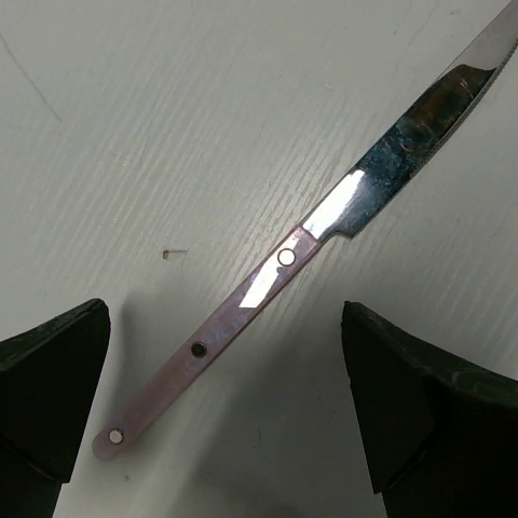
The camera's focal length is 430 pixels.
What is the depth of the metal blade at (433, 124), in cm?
14.9
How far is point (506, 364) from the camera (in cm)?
14.2
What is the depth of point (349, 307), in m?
0.140
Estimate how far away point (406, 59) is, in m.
0.151
